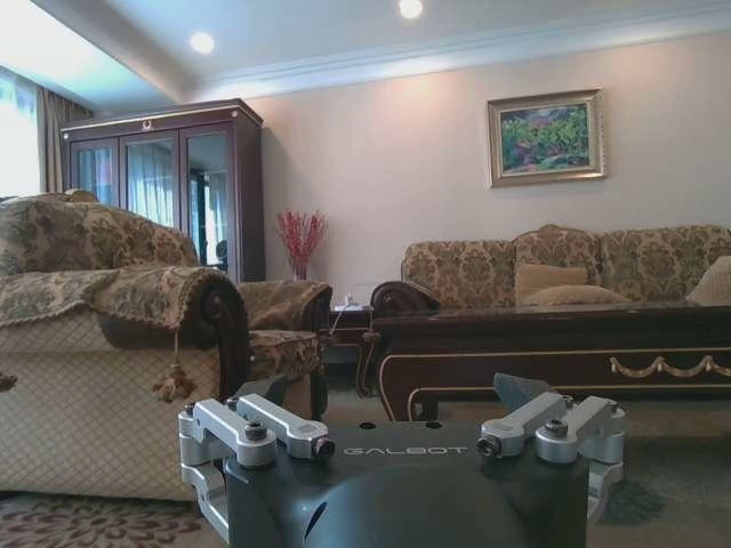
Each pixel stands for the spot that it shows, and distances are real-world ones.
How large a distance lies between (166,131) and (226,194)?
67.9 centimetres

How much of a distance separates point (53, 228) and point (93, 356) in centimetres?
48.4

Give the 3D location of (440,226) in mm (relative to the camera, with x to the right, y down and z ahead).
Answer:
(537, -390, 3318)

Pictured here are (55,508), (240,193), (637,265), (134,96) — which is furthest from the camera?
(134,96)

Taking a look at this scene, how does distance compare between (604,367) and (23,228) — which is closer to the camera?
(604,367)

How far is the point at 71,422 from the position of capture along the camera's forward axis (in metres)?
1.224

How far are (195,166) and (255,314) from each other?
1.843 metres

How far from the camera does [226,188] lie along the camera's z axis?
323.7 centimetres

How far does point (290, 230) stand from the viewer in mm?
3294

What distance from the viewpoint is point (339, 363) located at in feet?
11.088

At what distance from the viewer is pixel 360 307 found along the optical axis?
8.383 feet

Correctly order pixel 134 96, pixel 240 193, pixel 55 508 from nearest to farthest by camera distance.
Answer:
pixel 55 508 < pixel 240 193 < pixel 134 96

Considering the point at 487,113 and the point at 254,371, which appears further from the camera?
the point at 487,113

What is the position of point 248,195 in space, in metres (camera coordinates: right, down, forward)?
(-0.883, -0.623, 3.343)

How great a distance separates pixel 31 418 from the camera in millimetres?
1255

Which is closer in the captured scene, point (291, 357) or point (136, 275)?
point (136, 275)

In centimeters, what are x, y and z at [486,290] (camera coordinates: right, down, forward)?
(76.6, 7.1, 290.8)

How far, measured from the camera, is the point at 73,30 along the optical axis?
8.891 ft

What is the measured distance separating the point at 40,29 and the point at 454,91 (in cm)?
269.9

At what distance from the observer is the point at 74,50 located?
2922 mm

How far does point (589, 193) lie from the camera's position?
123.45 inches

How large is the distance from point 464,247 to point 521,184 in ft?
2.251

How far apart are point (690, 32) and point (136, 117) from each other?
12.998 feet
